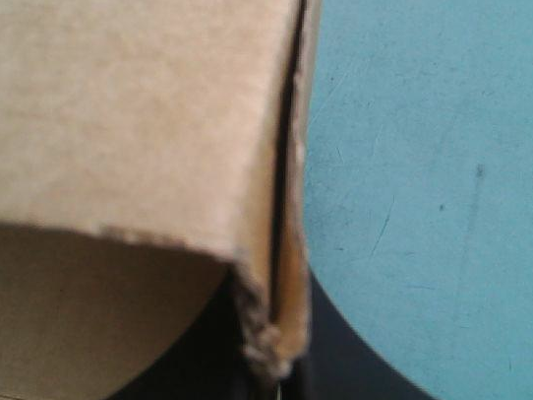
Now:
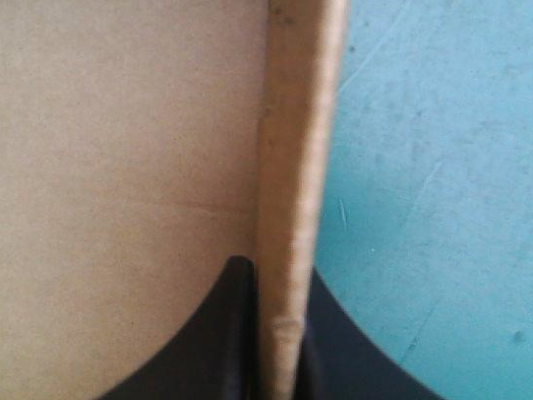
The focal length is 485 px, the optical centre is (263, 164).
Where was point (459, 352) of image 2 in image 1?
[413, 219]
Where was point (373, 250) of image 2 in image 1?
[358, 171]
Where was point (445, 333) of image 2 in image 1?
[404, 210]
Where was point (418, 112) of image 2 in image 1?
[368, 103]
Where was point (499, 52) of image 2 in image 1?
[398, 74]
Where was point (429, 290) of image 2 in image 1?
[390, 188]
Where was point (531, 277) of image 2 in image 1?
[439, 175]
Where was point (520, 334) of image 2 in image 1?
[442, 205]
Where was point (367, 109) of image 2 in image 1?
[344, 104]
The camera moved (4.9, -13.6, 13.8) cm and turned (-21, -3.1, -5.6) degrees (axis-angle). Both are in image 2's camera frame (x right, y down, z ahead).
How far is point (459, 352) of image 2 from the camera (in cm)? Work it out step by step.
In image 1: (413, 219)
Lens distortion: small
Without the rotation = (413, 219) rotated by (21, 3.1, 5.6) degrees = (449, 55)
Shift in y = 55 - 352 = -297 px
Pixels from centre = 55 - 164 = -109 px
Depth = (focal length * move down - pixels from centre * move ahead) / shift = (485 * (-13.6) - (-109) * 13.8) / (-297) = (-6596 - (-1504.2)) / (-297) = -5091.8 / (-297) = 17.1 cm
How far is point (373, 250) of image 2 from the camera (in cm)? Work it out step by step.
In image 1: (358, 171)
Lens distortion: small
Without the rotation = (358, 171) rotated by (21, 3.1, 5.6) degrees = (401, -3)
Shift in y = -3 - 250 = -253 px
Pixels from centre = -3 - 164 = -167 px
Depth = (focal length * move down - pixels from centre * move ahead) / shift = (485 * (-13.6) - (-167) * 13.8) / (-253) = (-6596 - (-2304.6)) / (-253) = -4291.4 / (-253) = 17.0 cm
